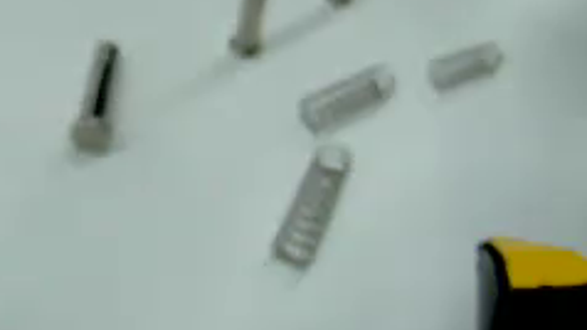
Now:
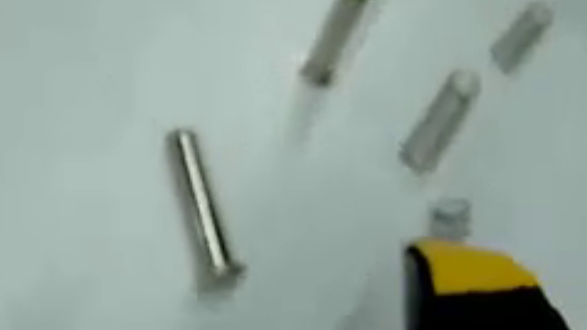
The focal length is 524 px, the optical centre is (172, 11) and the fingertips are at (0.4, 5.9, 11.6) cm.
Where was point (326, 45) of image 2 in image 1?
[247, 9]
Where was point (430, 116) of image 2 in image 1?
[337, 87]
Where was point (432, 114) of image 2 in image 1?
[340, 86]
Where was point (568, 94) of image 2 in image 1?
[507, 122]
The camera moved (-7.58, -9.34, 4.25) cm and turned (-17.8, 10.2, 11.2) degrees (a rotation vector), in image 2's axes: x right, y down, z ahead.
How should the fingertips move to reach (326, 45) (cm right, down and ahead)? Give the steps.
In image 1: (247, 9)
Lens distortion: small
With the camera's turn undone = (247, 9) rotated by (17.8, -10.2, -11.2) degrees = (136, -164)
Shift in y = -164 - 45 = -209 px
Pixels from centre = -164 - 11 = -175 px
Depth = (focal length × move down - pixels from centre × move ahead) / shift = (524 × (-9.34) - (-175) × 4.25) / (-209) = (-4894.16 - (-743.75)) / (-209) = -4150.41 / (-209) = 19.9 cm
Right of the camera ≈ 6.0 cm
Down from the camera ≈ 1.3 cm
From the fingertips = (right, down, depth) - fingertips = (6.0, 1.3, 19.9) - (0.4, 5.9, 11.6) = (5.6, -4.6, 8.3) cm
Between the fingers? no
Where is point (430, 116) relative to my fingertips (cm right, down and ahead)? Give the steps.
In image 1: (337, 87)
Lens distortion: large, but it mostly cancels out here
With the camera's turn undone = (337, 87) rotated by (17.8, -10.2, -11.2) degrees = (235, -100)
Shift in y = -100 - 116 = -216 px
Pixels from centre = -100 - 11 = -111 px
Depth = (focal length × move down - pixels from centre × move ahead) / shift = (524 × (-9.34) - (-111) × 4.25) / (-216) = (-4894.16 - (-471.75)) / (-216) = -4422.41 / (-216) = 20.5 cm
Right of the camera ≈ 11.2 cm
Down from the camera ≈ 4.6 cm
From the fingertips = (right, down, depth) - fingertips = (11.2, 4.6, 20.5) - (0.4, 5.9, 11.6) = (10.8, -1.3, 8.9) cm
Between the fingers? no
